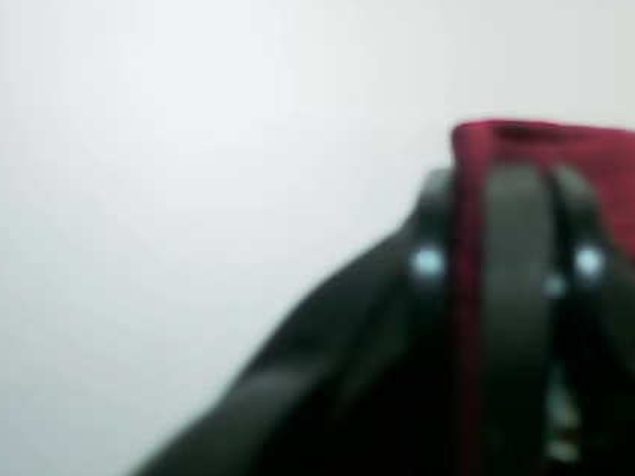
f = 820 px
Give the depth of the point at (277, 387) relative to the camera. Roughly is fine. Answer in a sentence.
In this image, the depth of the point at (277, 387) is roughly 3in.
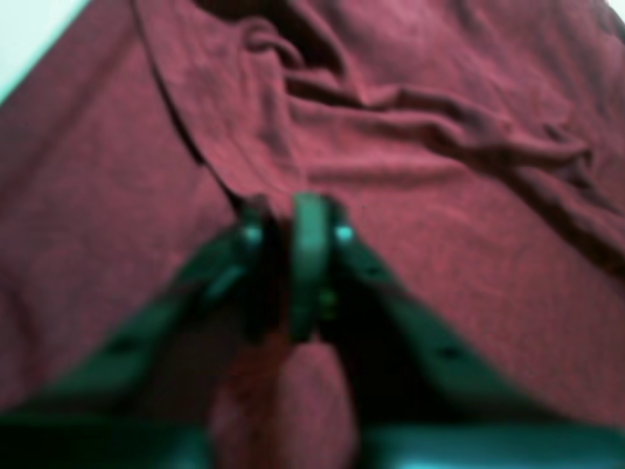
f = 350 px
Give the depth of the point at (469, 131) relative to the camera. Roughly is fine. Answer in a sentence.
In this image, the depth of the point at (469, 131) is roughly 7in.
